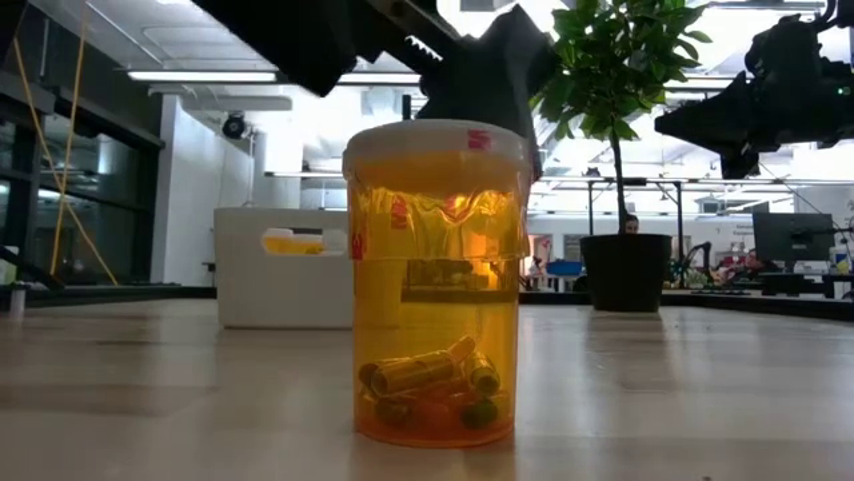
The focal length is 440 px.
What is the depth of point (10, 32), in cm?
35.9
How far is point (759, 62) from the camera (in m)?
0.424
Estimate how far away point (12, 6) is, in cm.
35.3
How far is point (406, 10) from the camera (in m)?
0.164
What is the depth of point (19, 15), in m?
0.358
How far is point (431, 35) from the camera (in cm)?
17.5
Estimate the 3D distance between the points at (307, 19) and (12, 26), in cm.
43.6
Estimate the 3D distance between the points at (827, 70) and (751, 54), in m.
0.071
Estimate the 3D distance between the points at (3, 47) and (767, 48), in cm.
63.2
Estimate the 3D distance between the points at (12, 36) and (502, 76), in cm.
43.6
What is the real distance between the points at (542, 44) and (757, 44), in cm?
37.6
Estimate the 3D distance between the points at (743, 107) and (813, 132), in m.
0.064
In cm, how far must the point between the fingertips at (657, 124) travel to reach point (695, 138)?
3.8
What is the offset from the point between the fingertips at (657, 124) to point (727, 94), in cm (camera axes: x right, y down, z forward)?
4.6, -1.8, -3.9
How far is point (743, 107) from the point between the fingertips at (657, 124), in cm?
7.5
